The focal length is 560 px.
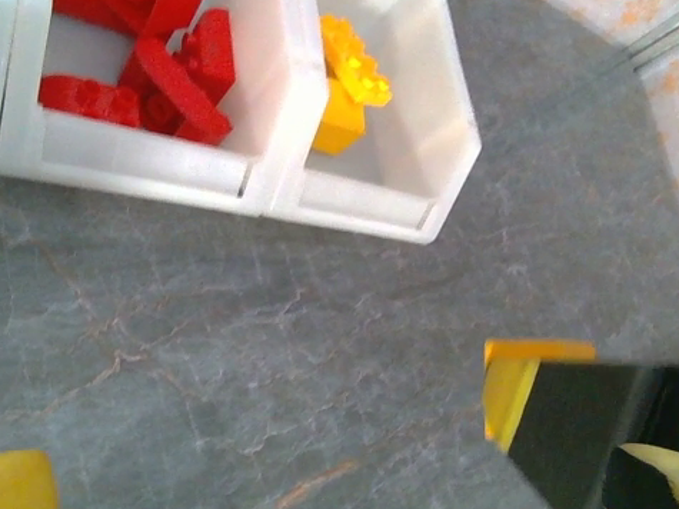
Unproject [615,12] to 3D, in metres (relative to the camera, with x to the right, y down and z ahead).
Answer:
(0.367, -0.322, 0.764)

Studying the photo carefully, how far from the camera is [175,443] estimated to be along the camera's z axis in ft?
0.806

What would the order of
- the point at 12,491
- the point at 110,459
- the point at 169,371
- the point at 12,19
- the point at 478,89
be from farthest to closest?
1. the point at 478,89
2. the point at 169,371
3. the point at 110,459
4. the point at 12,19
5. the point at 12,491

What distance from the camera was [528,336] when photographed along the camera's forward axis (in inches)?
16.85

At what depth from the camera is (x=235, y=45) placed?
0.310 meters

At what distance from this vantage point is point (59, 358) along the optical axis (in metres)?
0.230

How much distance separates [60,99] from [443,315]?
26.0 centimetres

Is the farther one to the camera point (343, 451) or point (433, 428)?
point (433, 428)

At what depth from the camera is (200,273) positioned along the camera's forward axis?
28.3 centimetres

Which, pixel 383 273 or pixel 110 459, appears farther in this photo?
pixel 383 273

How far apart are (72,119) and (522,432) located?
0.674 feet

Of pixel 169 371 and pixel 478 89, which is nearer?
pixel 169 371

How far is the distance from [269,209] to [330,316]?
0.078m

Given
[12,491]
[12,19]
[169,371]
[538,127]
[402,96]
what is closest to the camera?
[12,491]

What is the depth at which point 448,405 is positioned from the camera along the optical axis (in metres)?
0.353

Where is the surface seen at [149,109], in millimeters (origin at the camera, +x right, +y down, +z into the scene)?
(-96, -73, 282)

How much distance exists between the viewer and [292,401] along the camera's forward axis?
289 mm

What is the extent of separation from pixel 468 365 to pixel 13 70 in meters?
0.305

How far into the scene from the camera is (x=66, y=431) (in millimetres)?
222

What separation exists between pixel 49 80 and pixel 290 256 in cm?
14.9

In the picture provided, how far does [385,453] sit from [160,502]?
0.421 feet

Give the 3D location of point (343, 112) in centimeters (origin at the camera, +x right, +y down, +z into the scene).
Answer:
(0.2, -8.5, 33.8)

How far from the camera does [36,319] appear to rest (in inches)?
9.07
